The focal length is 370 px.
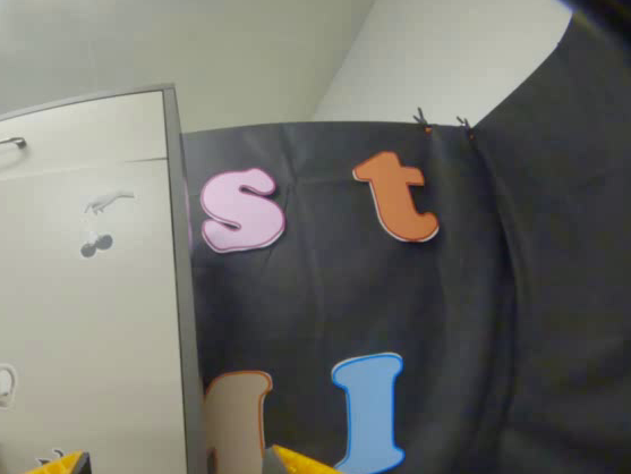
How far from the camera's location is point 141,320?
0.871 feet

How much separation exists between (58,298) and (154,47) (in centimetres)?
171.1

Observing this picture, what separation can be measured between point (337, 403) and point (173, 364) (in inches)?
16.53

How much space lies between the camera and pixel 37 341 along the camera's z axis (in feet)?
0.758

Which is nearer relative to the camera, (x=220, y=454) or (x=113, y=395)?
(x=113, y=395)

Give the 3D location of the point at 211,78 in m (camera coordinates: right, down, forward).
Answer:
(-0.467, -0.996, 1.781)

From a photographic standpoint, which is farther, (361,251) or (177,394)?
(361,251)

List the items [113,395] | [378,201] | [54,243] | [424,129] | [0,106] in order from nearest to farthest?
[113,395]
[54,243]
[378,201]
[424,129]
[0,106]

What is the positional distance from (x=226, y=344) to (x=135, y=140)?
1.390ft

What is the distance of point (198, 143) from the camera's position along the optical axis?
0.825 meters

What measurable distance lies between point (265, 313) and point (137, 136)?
1.361ft

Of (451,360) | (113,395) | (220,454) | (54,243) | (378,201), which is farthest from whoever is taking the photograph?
(378,201)

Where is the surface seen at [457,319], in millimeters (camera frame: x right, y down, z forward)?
(299, 164, 693)

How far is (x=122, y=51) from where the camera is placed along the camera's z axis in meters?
1.394

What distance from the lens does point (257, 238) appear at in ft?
2.317

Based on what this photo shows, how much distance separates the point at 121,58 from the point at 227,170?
4.133 feet

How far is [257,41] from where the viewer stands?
5.341ft

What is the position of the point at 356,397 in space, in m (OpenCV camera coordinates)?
(0.092, 0.309, 0.593)

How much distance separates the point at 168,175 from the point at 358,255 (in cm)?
45.1

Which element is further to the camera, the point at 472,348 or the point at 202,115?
the point at 202,115

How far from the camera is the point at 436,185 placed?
81.5 cm

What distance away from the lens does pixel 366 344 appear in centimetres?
63.9

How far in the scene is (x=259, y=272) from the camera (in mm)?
674
